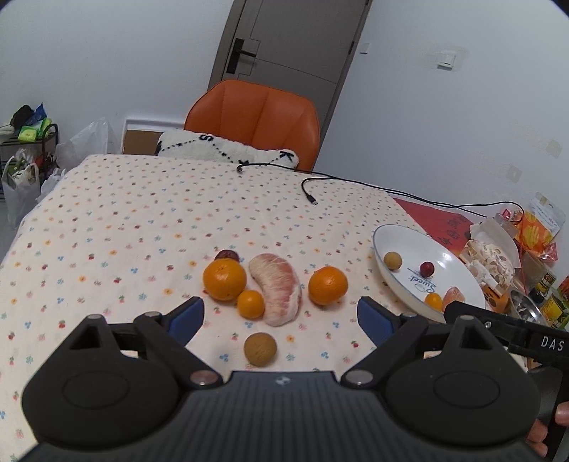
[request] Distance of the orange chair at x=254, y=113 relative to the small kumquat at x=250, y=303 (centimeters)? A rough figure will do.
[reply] 84 cm
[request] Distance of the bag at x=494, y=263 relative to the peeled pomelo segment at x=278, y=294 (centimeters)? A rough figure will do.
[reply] 47 cm
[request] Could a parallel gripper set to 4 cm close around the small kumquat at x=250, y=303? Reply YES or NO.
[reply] YES
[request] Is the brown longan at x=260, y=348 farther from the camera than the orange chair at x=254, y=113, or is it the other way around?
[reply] the orange chair
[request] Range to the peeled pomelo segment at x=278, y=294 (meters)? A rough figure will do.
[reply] 0.24 m
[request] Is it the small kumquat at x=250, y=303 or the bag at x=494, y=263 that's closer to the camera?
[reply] the small kumquat
